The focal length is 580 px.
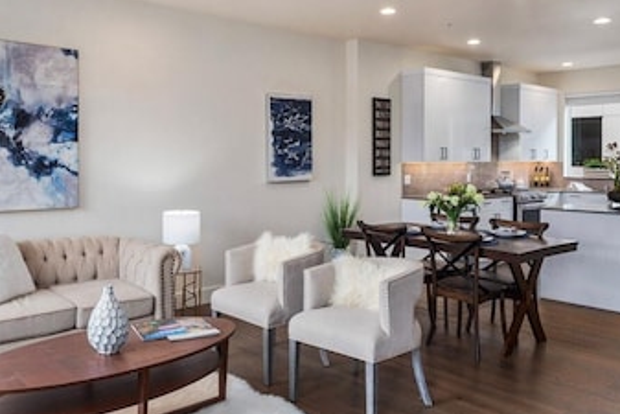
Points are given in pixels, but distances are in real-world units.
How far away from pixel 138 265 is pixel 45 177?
1.06m

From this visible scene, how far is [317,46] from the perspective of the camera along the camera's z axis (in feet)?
21.3

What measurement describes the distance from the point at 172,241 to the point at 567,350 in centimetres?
312

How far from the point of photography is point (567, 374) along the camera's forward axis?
13.0 ft

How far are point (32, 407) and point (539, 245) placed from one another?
3.55m

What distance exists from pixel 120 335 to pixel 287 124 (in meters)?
3.82

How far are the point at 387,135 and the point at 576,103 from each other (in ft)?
13.4

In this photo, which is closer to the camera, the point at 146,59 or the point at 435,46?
the point at 146,59

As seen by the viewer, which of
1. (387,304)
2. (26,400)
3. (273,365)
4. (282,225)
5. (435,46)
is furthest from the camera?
(435,46)

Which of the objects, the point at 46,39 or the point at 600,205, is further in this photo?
the point at 600,205

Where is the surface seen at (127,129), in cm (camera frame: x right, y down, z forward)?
(-159, -67, 491)

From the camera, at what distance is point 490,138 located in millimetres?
8260

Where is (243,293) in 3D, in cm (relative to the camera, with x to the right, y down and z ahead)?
(-45, 57, 380)

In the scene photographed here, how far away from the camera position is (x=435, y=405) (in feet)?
11.1

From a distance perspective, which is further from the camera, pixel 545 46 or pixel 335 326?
pixel 545 46

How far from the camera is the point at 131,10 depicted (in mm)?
4890

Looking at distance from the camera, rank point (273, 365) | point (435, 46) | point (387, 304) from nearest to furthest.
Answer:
point (387, 304) → point (273, 365) → point (435, 46)

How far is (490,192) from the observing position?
809 centimetres

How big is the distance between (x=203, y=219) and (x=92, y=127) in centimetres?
138

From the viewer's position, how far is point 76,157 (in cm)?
455

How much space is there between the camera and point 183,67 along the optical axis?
5.27m

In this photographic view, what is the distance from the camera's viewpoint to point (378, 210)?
7061 millimetres

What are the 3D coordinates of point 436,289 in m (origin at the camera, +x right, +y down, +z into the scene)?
(0.93, 0.61, 4.41)
